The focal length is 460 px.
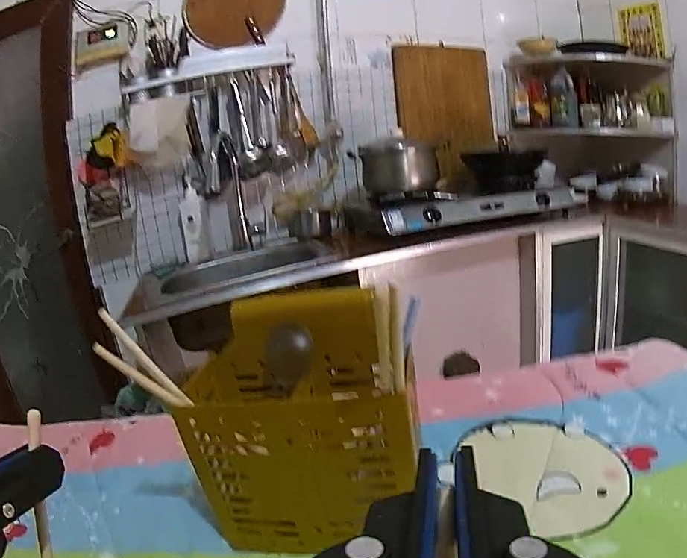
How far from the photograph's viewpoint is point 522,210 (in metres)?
1.386

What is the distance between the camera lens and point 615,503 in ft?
0.831

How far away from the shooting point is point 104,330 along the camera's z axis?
1.556 m

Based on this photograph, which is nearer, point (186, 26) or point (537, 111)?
point (186, 26)

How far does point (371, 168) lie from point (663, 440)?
121.9 cm

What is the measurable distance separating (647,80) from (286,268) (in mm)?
1740

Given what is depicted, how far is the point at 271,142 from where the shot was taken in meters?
1.538

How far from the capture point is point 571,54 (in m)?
1.602

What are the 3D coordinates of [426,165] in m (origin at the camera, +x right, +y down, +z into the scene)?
(0.243, -0.354, 1.376)

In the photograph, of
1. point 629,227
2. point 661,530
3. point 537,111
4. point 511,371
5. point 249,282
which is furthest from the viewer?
point 537,111

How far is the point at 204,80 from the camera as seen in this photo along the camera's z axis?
1.423m

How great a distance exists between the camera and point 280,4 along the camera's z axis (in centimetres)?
148.5

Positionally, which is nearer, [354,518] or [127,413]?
[354,518]

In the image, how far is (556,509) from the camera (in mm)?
269

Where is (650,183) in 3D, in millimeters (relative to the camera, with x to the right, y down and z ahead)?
(1209, -434, 1535)

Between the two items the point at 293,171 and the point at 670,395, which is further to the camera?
the point at 293,171

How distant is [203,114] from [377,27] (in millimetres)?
746

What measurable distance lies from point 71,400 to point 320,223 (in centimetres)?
120.6

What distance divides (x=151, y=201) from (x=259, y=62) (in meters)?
0.596

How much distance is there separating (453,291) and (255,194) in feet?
2.509

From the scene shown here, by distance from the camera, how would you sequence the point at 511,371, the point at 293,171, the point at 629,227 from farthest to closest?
the point at 293,171, the point at 629,227, the point at 511,371

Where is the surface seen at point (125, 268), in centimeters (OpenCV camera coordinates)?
(-79.5, -5.8, 153.6)

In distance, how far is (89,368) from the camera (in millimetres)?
1567
